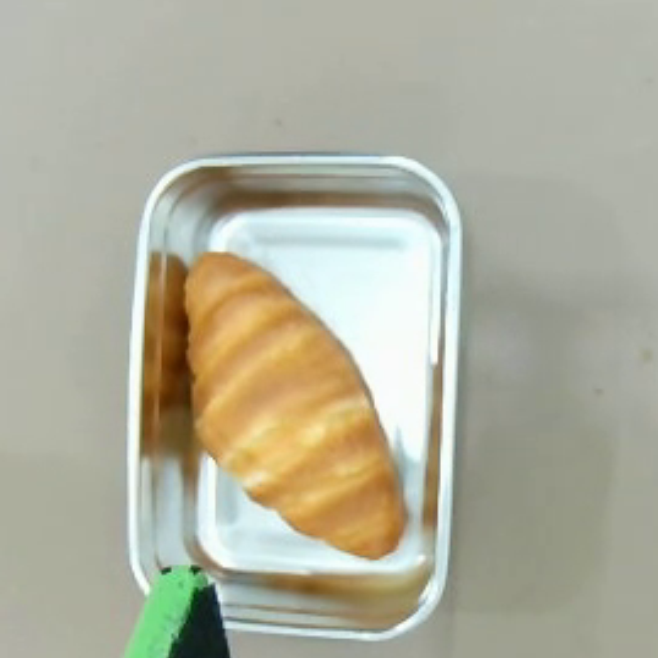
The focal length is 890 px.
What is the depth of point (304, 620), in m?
0.36
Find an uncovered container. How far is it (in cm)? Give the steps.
Pixel: (355, 228)
Edges: (282, 631), (302, 155)
Span in the image = √((302 − 282)² + (631 − 155)²) = 476 px
Actual span ≈ 19.7 cm
Depth = focal length × actual span / span in the image = 890 × 19.7 / 476 = 36.8 cm
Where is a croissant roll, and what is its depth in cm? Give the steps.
Pixel: (280, 399)
Edges: (186, 308), (402, 524)
Span in the image = √((402 − 186)² + (524 − 308)²) = 305 px
Actual span ≈ 12.9 cm
Depth = focal length × actual span / span in the image = 890 × 12.9 / 305 = 37.6 cm
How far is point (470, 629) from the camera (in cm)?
38.7
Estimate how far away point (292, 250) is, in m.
0.39
